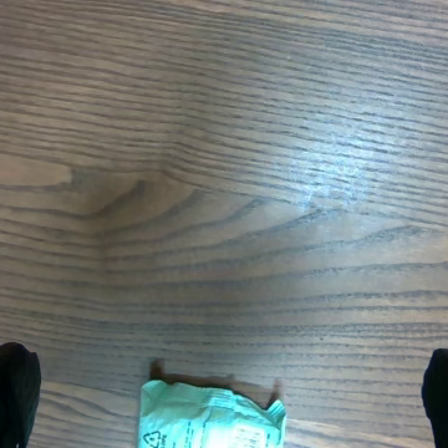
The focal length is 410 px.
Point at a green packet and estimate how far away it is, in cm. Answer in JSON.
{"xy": [194, 417], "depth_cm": 20.9}
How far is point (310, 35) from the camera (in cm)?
20.3
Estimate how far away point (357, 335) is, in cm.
22.0
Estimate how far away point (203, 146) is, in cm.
21.1
